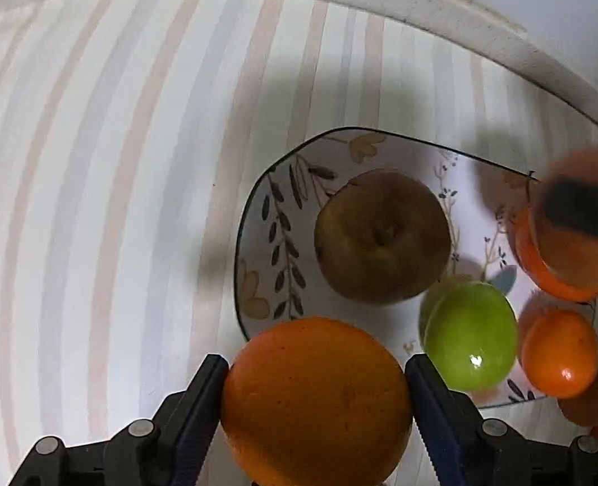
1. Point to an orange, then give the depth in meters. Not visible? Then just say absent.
(316, 410), 0.083m
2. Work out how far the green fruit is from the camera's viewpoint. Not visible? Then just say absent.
0.150m
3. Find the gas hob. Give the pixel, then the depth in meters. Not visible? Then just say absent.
absent
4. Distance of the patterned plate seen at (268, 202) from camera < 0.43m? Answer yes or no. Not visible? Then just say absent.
yes
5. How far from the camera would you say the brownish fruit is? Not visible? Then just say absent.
0.140m
